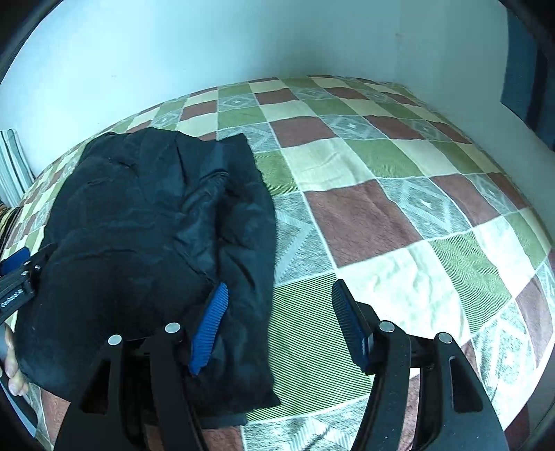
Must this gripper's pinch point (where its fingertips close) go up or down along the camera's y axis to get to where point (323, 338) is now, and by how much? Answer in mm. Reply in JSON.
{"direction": "down", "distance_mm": 42}

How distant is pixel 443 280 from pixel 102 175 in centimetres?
33.6

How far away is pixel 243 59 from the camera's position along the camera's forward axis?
0.532 meters

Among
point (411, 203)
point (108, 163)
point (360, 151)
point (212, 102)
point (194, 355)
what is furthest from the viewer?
point (212, 102)

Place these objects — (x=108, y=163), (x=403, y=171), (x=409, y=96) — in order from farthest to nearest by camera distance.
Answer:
(x=409, y=96) > (x=403, y=171) > (x=108, y=163)

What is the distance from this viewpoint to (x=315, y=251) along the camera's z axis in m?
0.191

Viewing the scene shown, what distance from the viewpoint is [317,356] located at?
134 mm

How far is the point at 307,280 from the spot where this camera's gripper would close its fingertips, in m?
0.048

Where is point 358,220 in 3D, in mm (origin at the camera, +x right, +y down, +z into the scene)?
(80, -14, 210)

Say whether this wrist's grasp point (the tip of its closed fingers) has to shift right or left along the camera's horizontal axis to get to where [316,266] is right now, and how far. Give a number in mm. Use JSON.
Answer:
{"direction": "right", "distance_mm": 29}

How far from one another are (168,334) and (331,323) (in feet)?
0.395

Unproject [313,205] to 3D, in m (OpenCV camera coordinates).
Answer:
(0.035, -0.031, 0.229)

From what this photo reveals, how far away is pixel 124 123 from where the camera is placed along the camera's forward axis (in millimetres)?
501

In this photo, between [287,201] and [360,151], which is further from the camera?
[360,151]

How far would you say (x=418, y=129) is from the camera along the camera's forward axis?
0.354 m

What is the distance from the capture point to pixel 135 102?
0.535m

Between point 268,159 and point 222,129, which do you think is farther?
point 222,129

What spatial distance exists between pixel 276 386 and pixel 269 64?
816 mm

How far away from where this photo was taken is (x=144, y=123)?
45.2cm

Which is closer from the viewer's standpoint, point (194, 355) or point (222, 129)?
point (194, 355)

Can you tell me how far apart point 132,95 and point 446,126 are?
101.3cm

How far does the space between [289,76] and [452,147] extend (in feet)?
1.848

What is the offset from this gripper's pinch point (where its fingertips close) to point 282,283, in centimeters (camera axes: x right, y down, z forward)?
(0.0, 0.5, 4.4)

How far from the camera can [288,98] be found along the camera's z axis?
0.445m

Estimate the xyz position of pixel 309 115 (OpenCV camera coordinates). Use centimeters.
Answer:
(5.7, -23.4, 37.6)

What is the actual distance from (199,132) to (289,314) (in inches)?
14.60

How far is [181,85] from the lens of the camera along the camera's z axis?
0.549 m
